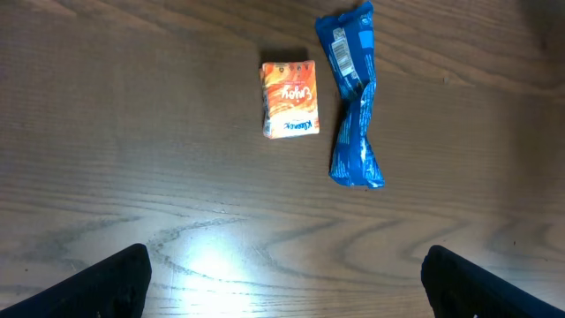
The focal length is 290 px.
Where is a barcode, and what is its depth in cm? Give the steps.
Pixel: (340, 48)
Endpoints: (338, 40), (348, 73)
Size in the image = √((348 − 338)² + (73 − 40)²) = 34 px
Real size ≈ 3.5 cm
Distance from the camera = focal length × real size ÷ size in the image = 290 × 3.5 ÷ 34 = 29.9 cm
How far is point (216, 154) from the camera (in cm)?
29.8
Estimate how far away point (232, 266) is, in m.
0.316
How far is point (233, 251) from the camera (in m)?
0.314
